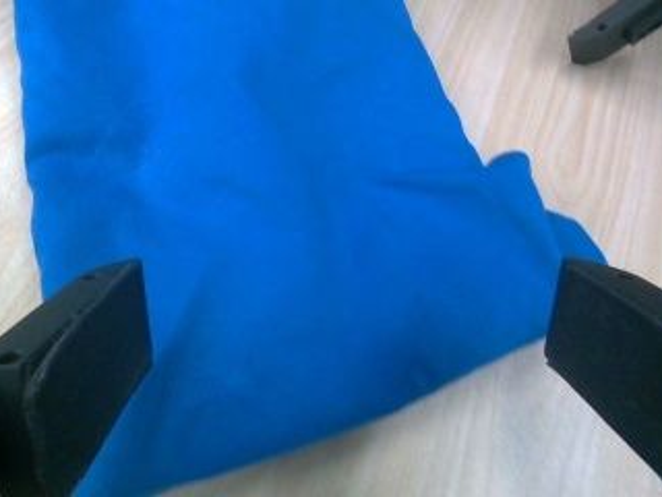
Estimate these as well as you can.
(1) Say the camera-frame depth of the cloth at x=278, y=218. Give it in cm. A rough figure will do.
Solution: That's 14 cm.
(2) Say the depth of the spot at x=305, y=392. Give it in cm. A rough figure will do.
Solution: That's 12 cm.
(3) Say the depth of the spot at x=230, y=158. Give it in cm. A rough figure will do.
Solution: That's 14 cm.
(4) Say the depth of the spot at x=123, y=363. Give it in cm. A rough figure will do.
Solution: That's 8 cm.
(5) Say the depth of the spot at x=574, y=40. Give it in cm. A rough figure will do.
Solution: That's 20 cm.
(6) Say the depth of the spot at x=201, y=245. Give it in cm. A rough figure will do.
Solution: That's 13 cm.
